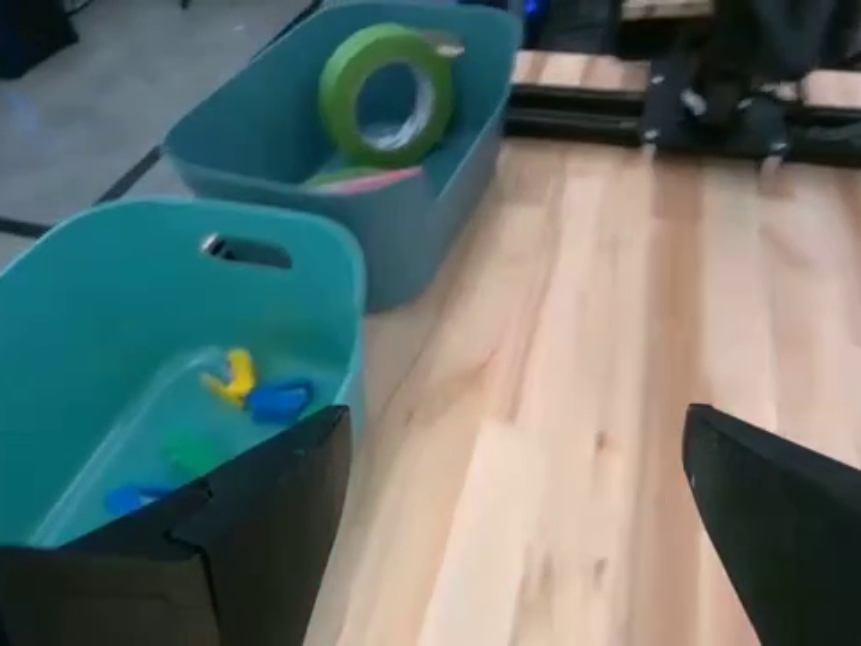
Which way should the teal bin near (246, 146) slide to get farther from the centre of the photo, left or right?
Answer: Left.
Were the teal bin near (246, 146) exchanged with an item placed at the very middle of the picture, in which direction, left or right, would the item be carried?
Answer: Left.
